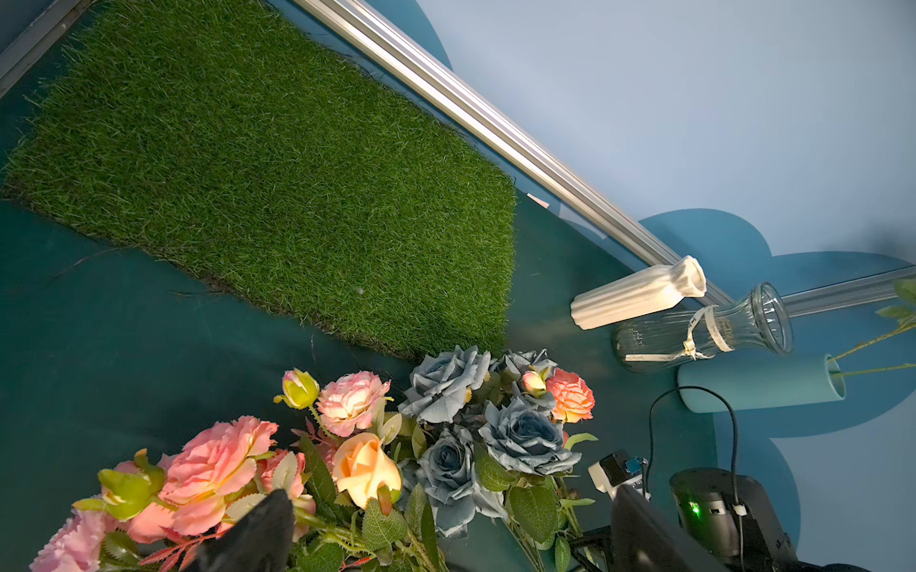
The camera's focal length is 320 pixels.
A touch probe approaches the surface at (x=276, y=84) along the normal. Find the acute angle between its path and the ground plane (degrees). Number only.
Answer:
89
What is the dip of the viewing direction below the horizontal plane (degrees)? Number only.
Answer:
54
